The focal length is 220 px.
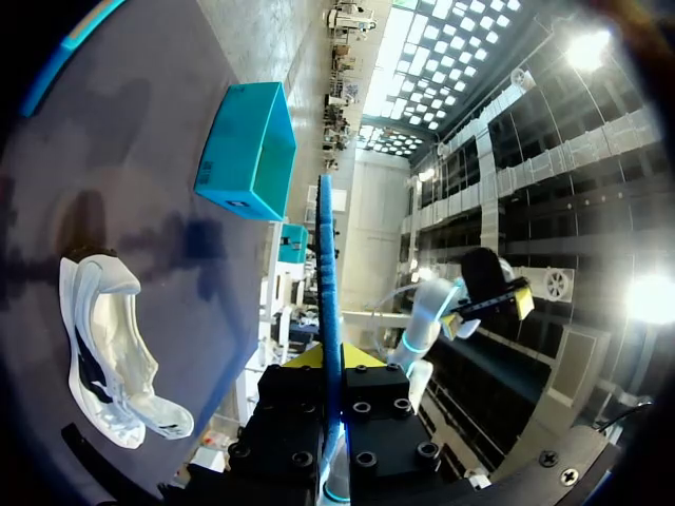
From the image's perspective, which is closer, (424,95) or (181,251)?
(181,251)

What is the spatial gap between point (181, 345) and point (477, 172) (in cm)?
657.9

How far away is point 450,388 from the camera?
4.243 meters

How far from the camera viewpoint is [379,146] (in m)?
7.301

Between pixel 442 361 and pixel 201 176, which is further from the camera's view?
pixel 442 361

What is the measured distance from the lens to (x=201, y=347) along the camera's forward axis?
48.3 centimetres

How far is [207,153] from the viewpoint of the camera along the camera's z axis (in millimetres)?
389

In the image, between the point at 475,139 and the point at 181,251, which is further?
the point at 475,139

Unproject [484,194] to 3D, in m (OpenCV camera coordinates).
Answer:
(3.546, -1.520, 4.293)

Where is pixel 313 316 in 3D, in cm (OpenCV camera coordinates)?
(-44.0, 118.1, 439.3)

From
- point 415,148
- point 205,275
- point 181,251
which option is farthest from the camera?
point 415,148

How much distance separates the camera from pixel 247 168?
0.393 m

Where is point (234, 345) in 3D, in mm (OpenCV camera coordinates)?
(-379, 327, 734)

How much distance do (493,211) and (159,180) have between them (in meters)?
5.448

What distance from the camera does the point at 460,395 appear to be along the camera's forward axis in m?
3.886

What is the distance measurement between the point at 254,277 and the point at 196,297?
0.477 metres

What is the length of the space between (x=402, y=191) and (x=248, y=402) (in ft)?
25.042

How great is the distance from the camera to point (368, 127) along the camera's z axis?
6839 millimetres

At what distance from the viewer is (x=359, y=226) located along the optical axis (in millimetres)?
7373

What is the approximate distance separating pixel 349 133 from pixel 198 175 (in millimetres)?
7816

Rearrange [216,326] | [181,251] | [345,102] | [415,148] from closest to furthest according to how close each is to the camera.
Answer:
[181,251] < [216,326] < [345,102] < [415,148]

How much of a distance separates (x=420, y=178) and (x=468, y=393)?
6.884m

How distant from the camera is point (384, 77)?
4.827m
